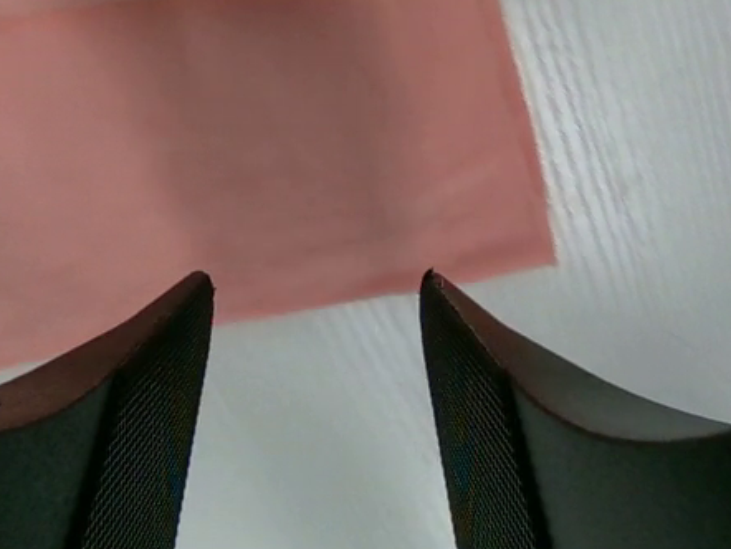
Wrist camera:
1. am I lined up on the pink cloth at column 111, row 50 to within 30 mm
Answer in JSON.
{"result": false}
2. Tell me the along-axis distance from the gripper's tips to the pink cloth. Answer in mm. Answer in JSON.
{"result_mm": 64}
